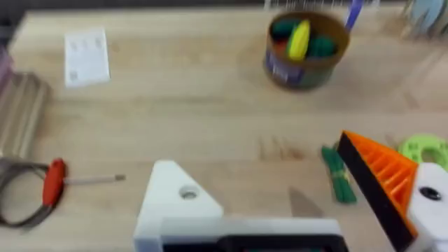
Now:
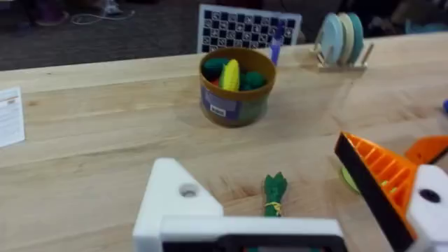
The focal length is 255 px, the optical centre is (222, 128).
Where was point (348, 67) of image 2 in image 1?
[441, 37]
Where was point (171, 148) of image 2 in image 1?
[231, 103]
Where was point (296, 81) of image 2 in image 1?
[372, 48]
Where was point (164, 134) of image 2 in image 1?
[226, 89]
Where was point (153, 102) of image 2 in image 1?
[218, 56]
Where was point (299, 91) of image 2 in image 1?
[372, 60]
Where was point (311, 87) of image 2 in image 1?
[388, 56]
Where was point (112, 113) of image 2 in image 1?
[181, 63]
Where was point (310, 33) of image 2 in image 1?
out of view
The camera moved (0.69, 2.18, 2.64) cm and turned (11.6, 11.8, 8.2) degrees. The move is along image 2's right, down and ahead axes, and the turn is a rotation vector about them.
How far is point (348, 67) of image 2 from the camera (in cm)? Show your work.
Same point in image 1: (441, 37)
Lens distortion: small
With the camera's turn undone = (441, 37) rotated by (-11.6, -11.8, -8.2) degrees = (346, 78)
Disparity in y = 78 − 67 = 11 px
Pixels from centre = 78 − 128 = -50 px
Depth = (focal length × move down − pixels from centre × move ahead) / disparity = (255 × 2.18 − (-50) × 2.64) / 11 = (555.9 − (-132)) / 11 = 687.9 / 11 = 62.5 cm
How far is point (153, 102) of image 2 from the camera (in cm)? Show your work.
Same point in image 1: (218, 56)
Lens distortion: small
With the camera's turn undone = (218, 56) rotated by (-11.6, -11.8, -8.2) degrees = (159, 113)
Disparity in y = 113 − 102 = 11 px
Pixels from centre = 113 − 128 = -15 px
Depth = (focal length × move down − pixels from centre × move ahead) / disparity = (255 × 2.18 − (-15) × 2.64) / 11 = (555.9 − (-39.6)) / 11 = 595.5 / 11 = 54.1 cm
